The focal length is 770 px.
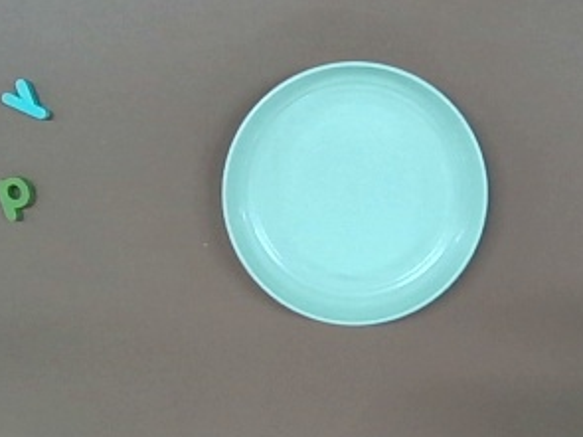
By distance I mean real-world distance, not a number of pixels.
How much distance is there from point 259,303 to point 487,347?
7.36 inches

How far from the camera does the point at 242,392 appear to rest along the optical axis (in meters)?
0.631

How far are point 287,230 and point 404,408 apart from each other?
17.7 centimetres

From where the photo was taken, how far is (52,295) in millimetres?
631

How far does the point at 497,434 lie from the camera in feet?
2.020

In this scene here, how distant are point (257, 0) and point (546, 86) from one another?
225 millimetres

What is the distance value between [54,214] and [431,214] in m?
0.296

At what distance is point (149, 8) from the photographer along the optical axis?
586 millimetres

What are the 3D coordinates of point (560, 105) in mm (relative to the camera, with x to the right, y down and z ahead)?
(205, -86, 570)

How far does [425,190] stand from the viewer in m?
0.585

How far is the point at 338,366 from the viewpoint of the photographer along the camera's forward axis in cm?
61.9

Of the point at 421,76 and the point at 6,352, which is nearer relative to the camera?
the point at 421,76

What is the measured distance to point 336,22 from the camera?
1.888 ft

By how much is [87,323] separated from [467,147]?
33.3 cm

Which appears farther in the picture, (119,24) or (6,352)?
(6,352)

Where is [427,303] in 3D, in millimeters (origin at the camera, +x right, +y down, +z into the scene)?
(110, 68, 603)

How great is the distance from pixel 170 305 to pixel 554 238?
0.310m

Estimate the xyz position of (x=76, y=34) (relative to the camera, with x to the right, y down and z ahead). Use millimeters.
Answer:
(-160, -137, 595)

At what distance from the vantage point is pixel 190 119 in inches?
23.56

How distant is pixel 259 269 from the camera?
59.5 centimetres
